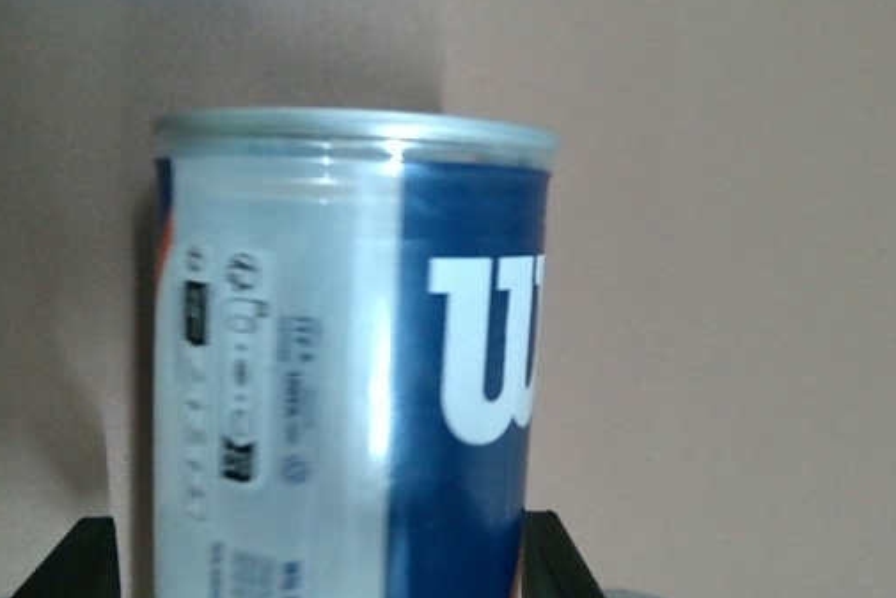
### Which way should you move, and how far in each direction, so you point directly at the can? Measure in inches.
0 inches right, 2 inches up

